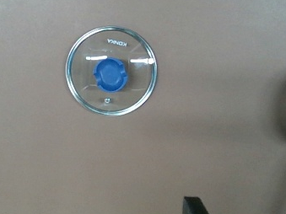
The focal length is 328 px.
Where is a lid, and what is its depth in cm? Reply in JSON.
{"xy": [111, 69], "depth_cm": 57.2}
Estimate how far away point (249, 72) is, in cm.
62.0
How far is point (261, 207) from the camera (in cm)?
67.2
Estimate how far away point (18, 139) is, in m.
0.664
